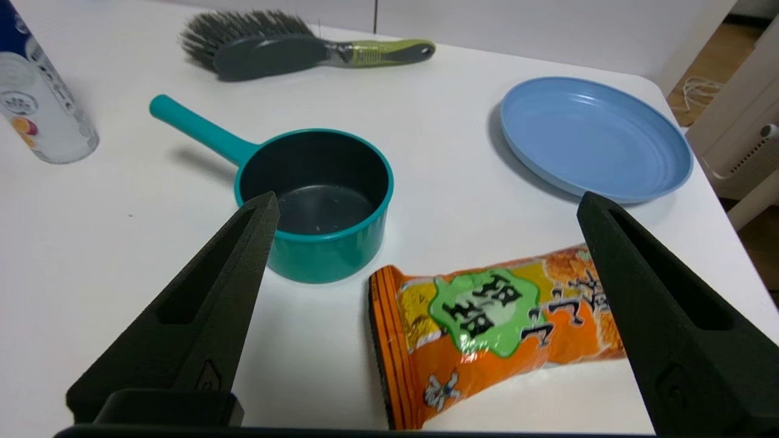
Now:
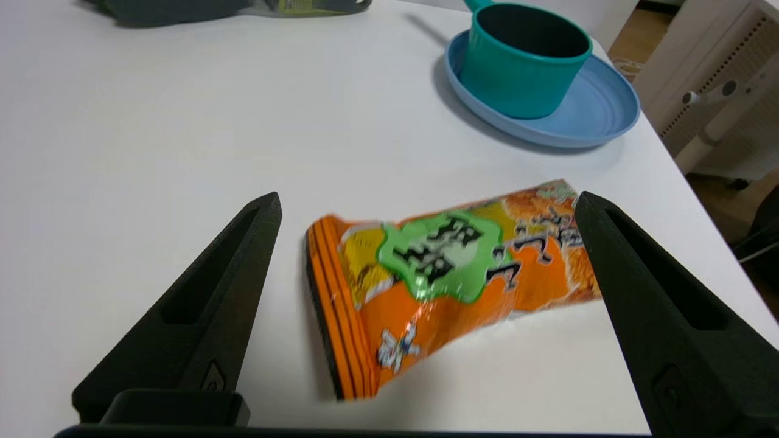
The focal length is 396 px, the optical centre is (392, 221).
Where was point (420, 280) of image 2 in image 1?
[463, 335]
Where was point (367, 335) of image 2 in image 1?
[417, 376]
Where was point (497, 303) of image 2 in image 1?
[531, 357]
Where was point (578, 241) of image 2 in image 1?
[611, 306]
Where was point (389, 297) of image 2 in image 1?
[437, 347]
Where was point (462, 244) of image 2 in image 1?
[502, 304]
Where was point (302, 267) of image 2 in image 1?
[364, 308]
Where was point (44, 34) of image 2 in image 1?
[165, 89]
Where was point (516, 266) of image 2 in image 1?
[549, 327]
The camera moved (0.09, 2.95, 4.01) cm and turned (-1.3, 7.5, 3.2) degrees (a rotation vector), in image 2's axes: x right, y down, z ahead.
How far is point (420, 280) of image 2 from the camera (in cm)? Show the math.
In image 1: (463, 335)
Lens distortion: small
Corrected for the turn = (463, 335) rotated by (1.3, -7.5, -3.2) degrees = (416, 321)
Disparity in y = 321 - 280 = 41 px
Pixels from centre = 321 - 221 = 100 px
Depth = (focal length · move down - pixels from centre · move ahead) / disparity = (396 · 2.95 - 100 · 4.01) / 41 = (1168.2 - 401) / 41 = 767.2 / 41 = 18.7 cm
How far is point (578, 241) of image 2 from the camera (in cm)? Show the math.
In image 1: (611, 306)
Lens distortion: small
Corrected for the turn = (611, 306) rotated by (1.3, -7.5, -3.2) degrees = (551, 282)
Disparity in y = 282 - 241 = 41 px
Pixels from centre = 282 - 221 = 61 px
Depth = (focal length · move down - pixels from centre · move ahead) / disparity = (396 · 2.95 - 61 · 4.01) / 41 = (1168.2 - 244.61) / 41 = 923.59 / 41 = 22.5 cm
